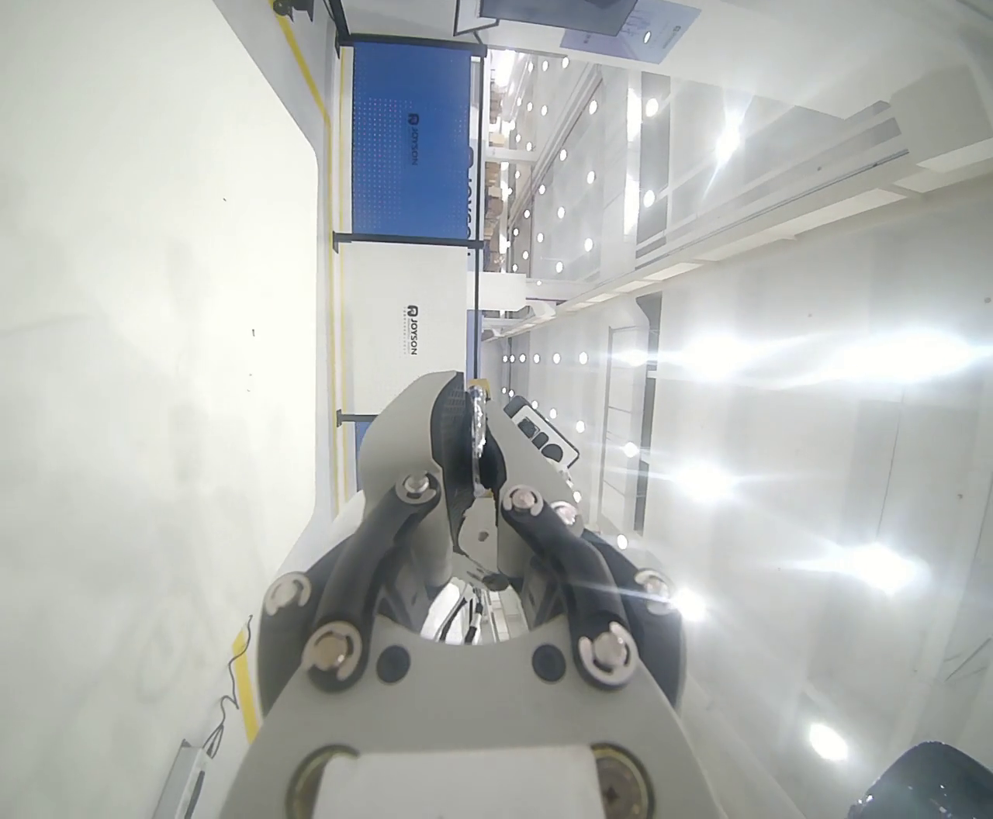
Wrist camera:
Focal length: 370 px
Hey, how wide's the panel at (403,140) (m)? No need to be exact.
0.9 metres
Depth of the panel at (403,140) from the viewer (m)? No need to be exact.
2.8 metres
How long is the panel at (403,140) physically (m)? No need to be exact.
1.5 metres
